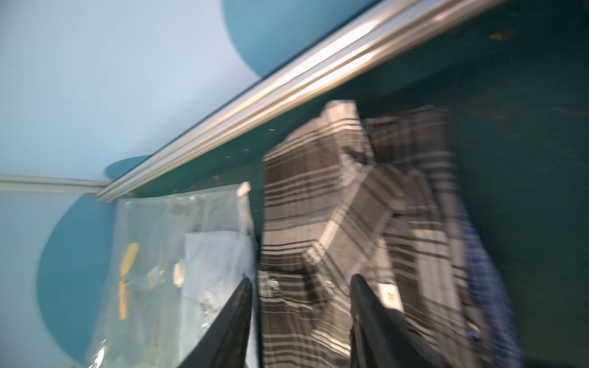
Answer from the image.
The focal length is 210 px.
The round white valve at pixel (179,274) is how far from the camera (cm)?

approximately 47.0 cm

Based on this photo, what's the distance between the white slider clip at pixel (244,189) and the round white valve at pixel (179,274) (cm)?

approximately 26.9 cm

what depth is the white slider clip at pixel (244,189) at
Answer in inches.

approximately 14.8 in

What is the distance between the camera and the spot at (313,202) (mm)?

approximately 241 mm

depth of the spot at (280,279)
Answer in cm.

approximately 24.2 cm

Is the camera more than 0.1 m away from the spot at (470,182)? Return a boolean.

true

